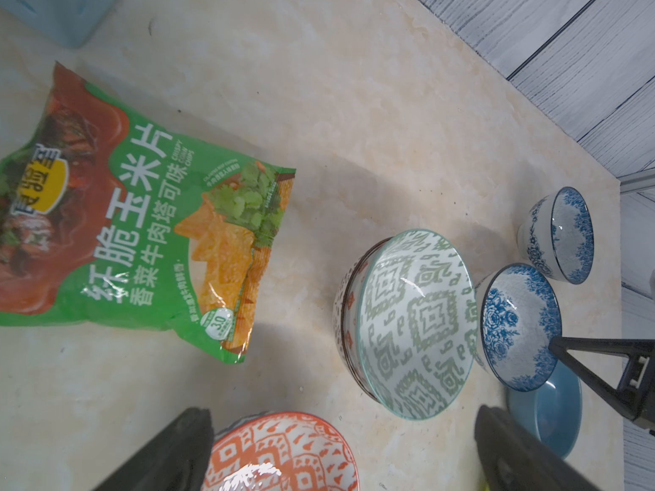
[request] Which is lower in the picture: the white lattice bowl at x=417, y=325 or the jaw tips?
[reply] In the picture, the jaw tips appear lower than the white lattice bowl at x=417, y=325.
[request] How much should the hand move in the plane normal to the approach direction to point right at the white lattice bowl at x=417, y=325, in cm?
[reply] The gripper should go 7.2cm to the right and 7.2cm down.
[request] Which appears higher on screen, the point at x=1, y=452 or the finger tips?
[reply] In the camera image, the finger tips appear higher than the point at x=1, y=452.
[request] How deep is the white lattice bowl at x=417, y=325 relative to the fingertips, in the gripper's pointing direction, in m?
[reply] About 0.127m along the axis.
